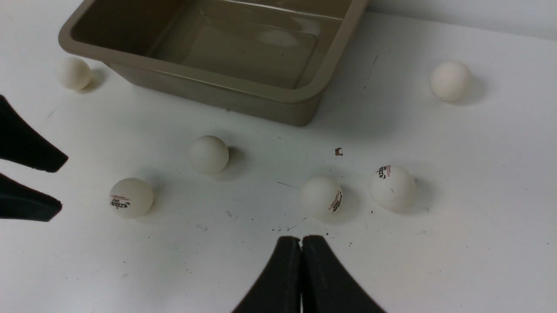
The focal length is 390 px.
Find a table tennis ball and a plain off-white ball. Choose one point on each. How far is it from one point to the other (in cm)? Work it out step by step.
Table tennis ball: pixel (132, 190), depth ≈ 37.9 cm
Plain off-white ball: pixel (209, 155), depth ≈ 38.4 cm
Difference in the image plane ≈ 8.0 cm
Depth difference = 38.4 - 37.9 = 0.5 cm
Distance = sqrt(difference in the image plane^2 + depth difference^2) = sqrt(8.0^2 + 0.5^2) = 8.0 cm
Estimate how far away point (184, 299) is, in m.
0.353
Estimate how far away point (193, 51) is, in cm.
50.3
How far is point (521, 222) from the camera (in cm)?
34.4
